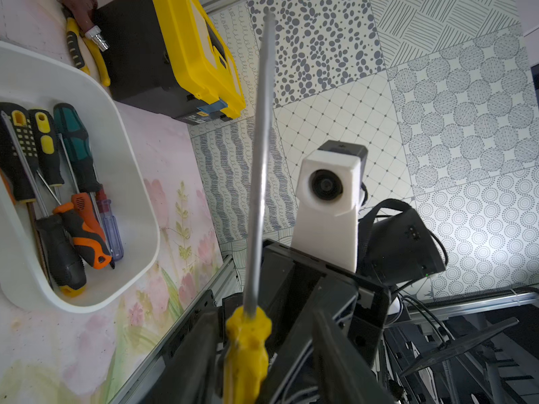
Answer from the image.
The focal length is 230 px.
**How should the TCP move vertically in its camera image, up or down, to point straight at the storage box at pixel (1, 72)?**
up

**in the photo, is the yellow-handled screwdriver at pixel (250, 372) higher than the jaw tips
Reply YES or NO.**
NO

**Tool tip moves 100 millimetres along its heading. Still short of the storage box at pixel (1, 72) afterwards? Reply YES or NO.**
YES

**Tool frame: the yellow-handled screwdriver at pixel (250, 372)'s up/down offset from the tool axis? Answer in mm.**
down by 8 millimetres

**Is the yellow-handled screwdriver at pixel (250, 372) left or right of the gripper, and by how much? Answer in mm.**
left by 6 millimetres

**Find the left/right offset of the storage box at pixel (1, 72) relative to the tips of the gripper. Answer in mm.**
left by 259 millimetres

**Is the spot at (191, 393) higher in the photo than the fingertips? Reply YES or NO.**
NO

